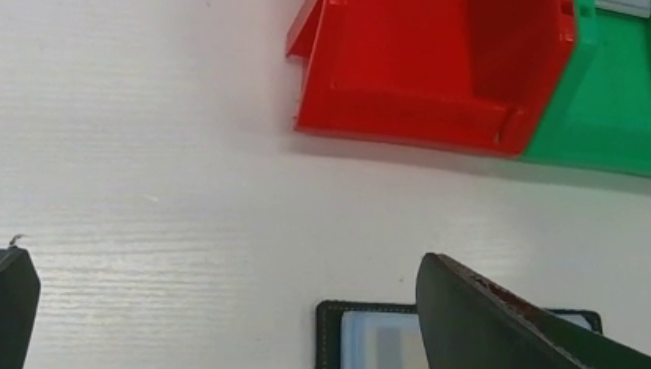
What's the camera depth reading for the point at <361, 127>? Tell me briefly. Answer: Maybe 33.9 centimetres.
What's the camera depth reading for the point at <471, 263>? Tell me briefly. Answer: Maybe 36.9 centimetres.
What's the camera depth reading for the point at <273, 248>? Tell me briefly. Answer: Maybe 33.7 centimetres.
What's the camera depth reading for the point at <578, 135>? Tell me briefly. Answer: Maybe 36.0 centimetres.
What's the camera depth reading for the point at <116, 140>? Tell me briefly. Answer: Maybe 32.8 centimetres.
What's the camera depth reading for the point at <115, 336>? Tell me briefly. Answer: Maybe 30.2 centimetres.
I want to know how far the point at <361, 127> is from the point at <115, 336>. Tell me briefly. Answer: 15.4 centimetres
